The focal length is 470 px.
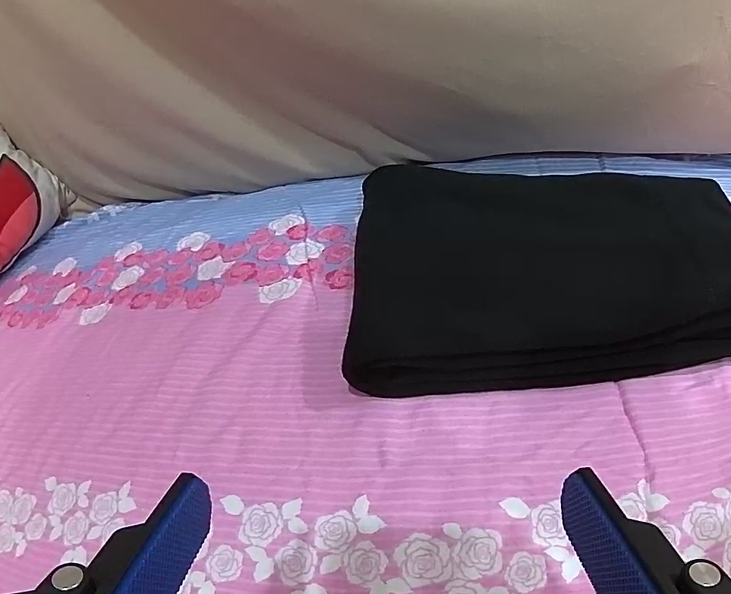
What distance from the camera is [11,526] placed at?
0.731 feet

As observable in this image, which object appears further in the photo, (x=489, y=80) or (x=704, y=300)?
(x=489, y=80)

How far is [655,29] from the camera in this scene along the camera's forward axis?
0.984ft

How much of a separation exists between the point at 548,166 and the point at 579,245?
22.0cm

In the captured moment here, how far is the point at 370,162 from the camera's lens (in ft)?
1.66

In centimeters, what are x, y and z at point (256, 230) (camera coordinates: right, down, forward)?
(-11.1, -6.9, 47.2)

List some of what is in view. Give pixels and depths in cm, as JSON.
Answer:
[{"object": "pink flowered bedspread", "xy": [310, 433], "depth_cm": 26.1}, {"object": "black pants", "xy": [560, 281], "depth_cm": 26.4}, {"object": "beige sheet", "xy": [385, 7], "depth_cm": 32.6}]

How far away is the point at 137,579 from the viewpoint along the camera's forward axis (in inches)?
2.73

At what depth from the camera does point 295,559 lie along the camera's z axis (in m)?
0.20

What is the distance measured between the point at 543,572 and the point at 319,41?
1.350 ft

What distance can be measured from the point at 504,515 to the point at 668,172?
43.6 cm

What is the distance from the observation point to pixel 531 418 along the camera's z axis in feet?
0.80

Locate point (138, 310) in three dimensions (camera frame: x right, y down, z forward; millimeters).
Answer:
(-208, 8, 397)

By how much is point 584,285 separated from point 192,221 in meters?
0.43

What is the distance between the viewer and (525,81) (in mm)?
371

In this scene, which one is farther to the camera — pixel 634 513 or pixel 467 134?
pixel 467 134

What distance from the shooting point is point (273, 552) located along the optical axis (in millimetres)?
203

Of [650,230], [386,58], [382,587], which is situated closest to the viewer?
[382,587]
